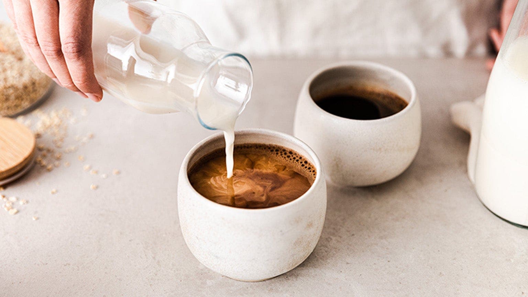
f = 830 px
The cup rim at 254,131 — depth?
0.551 meters
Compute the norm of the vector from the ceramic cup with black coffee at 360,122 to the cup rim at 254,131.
0.071 meters
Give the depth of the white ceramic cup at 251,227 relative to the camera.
0.481 meters
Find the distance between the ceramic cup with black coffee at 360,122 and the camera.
0.552 meters
